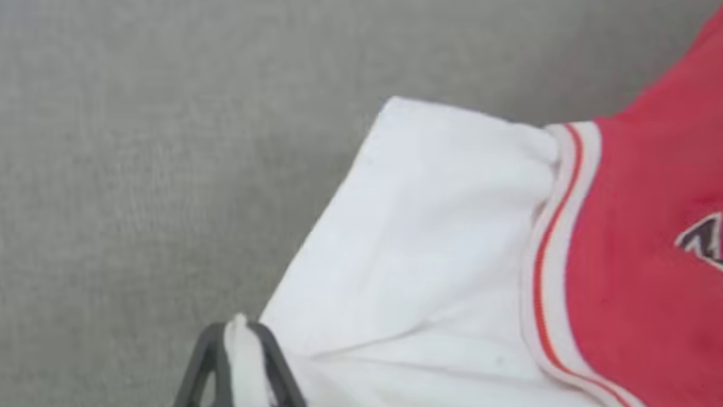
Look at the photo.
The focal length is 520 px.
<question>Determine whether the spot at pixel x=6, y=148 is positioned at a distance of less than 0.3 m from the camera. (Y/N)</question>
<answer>Y</answer>
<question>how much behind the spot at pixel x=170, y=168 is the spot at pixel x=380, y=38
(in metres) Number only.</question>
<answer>0.075</answer>
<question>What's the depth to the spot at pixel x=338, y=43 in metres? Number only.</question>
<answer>0.302</answer>
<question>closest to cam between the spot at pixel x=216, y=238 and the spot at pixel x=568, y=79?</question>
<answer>spot at pixel x=216, y=238</answer>
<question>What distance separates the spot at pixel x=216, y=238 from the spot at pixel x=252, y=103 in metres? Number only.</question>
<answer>0.079</answer>
